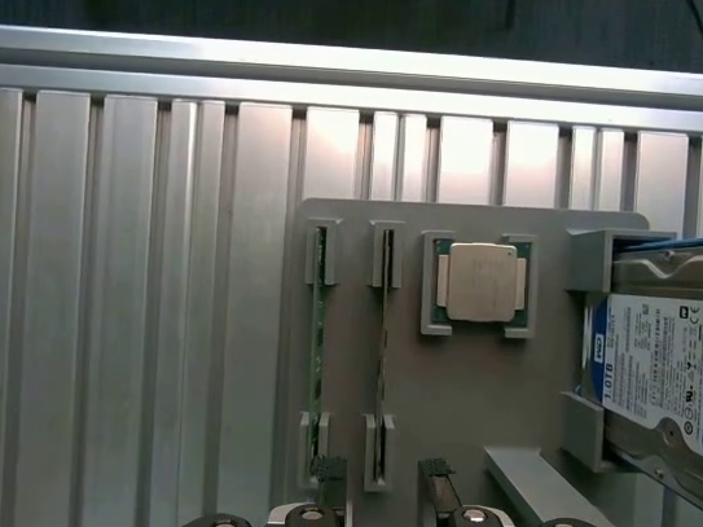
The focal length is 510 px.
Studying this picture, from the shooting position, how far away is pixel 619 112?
1.009 feet

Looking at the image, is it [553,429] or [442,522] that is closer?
[442,522]

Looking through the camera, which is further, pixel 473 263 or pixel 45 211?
pixel 45 211

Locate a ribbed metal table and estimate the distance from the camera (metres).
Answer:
(113,290), 0.301 metres

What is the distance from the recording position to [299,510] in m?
0.099

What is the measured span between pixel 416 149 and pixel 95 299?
0.210m

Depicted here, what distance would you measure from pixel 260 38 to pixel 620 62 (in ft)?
2.742

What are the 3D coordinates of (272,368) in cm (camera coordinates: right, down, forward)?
(-4.7, 6.2, 30.0)

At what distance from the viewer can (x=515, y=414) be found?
294 millimetres

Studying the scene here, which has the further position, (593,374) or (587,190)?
(587,190)

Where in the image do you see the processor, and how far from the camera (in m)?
[478,282], 0.281 m

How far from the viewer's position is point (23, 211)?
30.3cm

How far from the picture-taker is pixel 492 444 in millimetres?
293

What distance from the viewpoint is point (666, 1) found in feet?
3.956

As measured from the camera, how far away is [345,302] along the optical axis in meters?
0.295

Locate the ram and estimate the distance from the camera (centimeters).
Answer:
(382,354), 28.7 centimeters

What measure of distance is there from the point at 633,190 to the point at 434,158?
0.124 meters

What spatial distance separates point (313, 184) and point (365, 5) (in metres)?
1.026

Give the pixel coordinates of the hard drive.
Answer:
(669, 368)

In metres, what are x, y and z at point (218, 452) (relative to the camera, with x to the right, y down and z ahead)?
(-0.079, 0.112, 0.299)

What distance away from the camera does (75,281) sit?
30.1 centimetres
